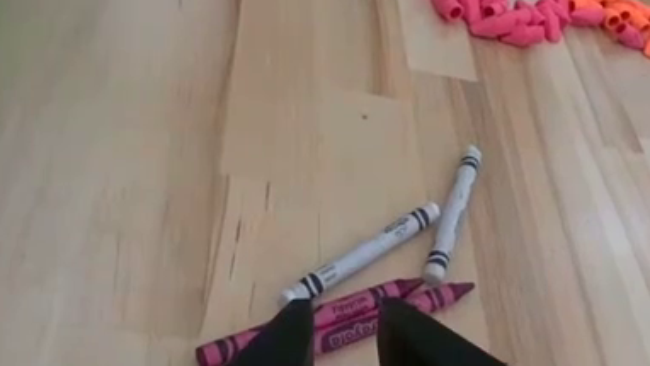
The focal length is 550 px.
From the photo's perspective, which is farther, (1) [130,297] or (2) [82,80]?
(2) [82,80]

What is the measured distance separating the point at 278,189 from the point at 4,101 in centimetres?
11.7

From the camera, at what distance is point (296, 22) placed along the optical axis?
11.89 inches

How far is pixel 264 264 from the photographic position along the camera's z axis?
8.13 inches

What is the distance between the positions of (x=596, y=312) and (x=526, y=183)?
0.069 m

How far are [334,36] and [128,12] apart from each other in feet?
0.348

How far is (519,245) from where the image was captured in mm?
248

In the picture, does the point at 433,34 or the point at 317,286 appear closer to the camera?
the point at 317,286

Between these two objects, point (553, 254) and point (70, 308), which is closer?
point (70, 308)

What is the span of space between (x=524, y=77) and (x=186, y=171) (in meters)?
0.209

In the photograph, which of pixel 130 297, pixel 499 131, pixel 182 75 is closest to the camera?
pixel 130 297

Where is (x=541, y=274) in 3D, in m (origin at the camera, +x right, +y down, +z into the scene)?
(0.094, 0.040, 0.241)

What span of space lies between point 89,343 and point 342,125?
148 mm

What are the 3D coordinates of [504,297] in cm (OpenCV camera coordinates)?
(7.4, 4.7, 22.8)

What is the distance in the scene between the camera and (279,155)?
241 millimetres

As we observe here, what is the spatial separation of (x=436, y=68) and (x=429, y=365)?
252mm

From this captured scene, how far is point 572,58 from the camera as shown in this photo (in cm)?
35.4

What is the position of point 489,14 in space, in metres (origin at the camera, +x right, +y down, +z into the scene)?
(0.099, -0.102, 0.347)

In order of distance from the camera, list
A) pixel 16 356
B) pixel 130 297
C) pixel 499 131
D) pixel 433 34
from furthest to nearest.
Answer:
pixel 433 34 > pixel 499 131 > pixel 130 297 > pixel 16 356

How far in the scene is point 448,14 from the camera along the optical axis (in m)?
0.337

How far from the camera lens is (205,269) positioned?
198 mm

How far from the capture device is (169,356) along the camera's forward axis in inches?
6.91

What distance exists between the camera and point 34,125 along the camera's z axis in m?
0.216
